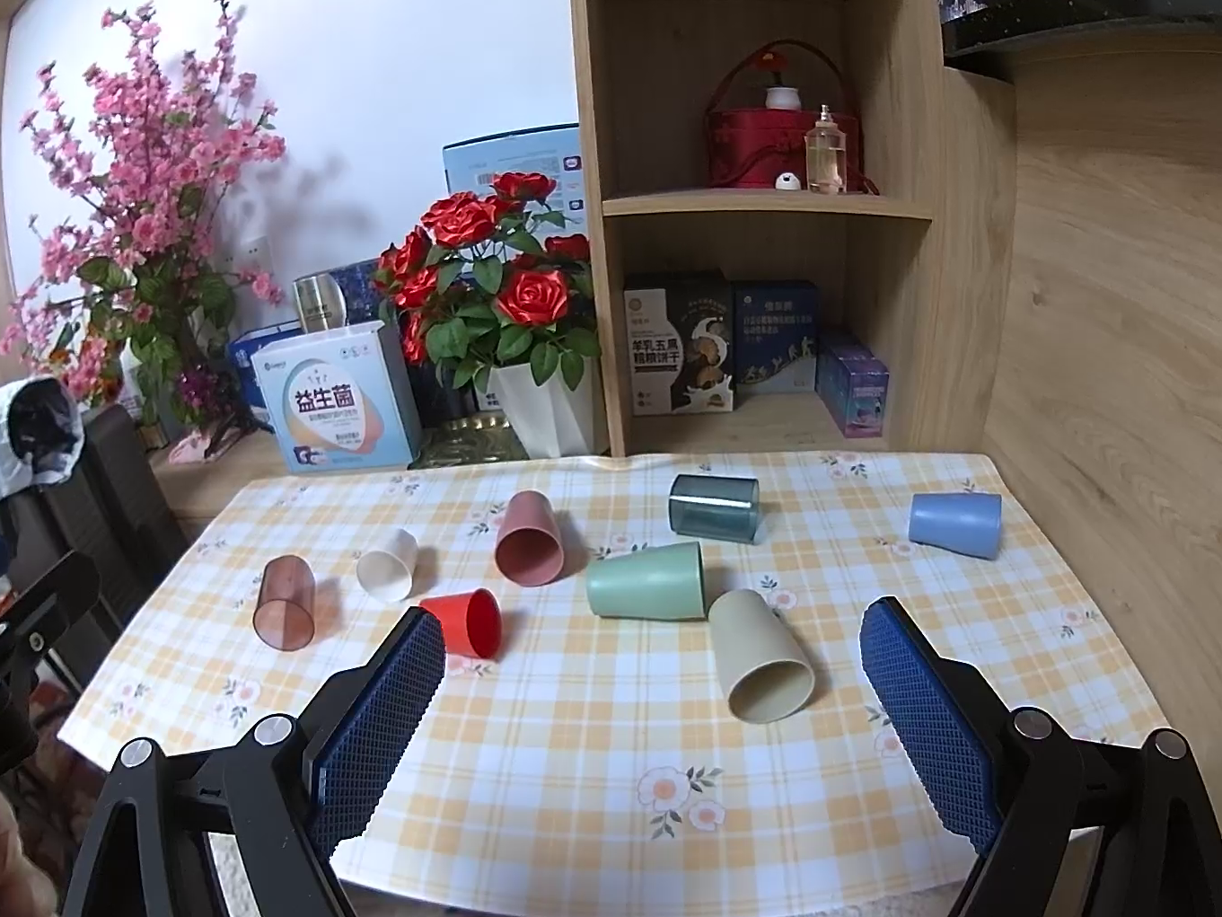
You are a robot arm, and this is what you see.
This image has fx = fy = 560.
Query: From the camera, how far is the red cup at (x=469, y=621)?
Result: I'd say 46.1 cm.
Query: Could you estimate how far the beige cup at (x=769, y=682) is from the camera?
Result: Estimated at 43.1 cm.
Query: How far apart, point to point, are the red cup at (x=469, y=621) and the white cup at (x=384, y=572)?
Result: Roughly 15.7 cm.
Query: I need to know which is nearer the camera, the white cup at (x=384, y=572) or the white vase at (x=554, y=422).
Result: The white cup is nearer the lens.
